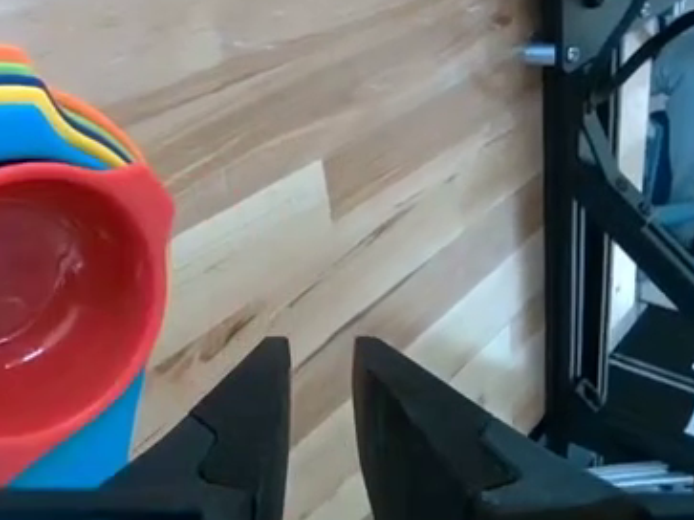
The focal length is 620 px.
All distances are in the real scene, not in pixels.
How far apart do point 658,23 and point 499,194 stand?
14.6 cm

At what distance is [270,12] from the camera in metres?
0.237

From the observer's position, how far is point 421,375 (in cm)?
9.1

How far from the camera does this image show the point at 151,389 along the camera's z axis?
0.771 ft

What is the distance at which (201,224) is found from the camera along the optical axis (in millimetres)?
235

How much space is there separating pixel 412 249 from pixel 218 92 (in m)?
0.157

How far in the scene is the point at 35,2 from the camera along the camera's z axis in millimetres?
171

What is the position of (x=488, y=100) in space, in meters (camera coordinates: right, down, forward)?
(0.081, -0.093, 0.371)

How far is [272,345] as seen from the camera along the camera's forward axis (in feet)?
0.328

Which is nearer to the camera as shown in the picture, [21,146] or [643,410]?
[21,146]

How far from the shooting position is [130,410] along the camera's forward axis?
0.489 feet

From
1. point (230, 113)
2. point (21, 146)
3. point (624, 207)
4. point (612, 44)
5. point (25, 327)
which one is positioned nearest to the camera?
point (21, 146)

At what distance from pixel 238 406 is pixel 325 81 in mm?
215

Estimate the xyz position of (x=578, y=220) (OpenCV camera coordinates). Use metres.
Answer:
(0.163, -0.028, 0.465)

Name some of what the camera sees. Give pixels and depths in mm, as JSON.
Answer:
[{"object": "red cup", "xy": [20, 301], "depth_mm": 137}]

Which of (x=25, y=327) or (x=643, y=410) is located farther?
(x=643, y=410)

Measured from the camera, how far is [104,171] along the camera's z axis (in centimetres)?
13.0

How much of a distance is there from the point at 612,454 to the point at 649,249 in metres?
0.190
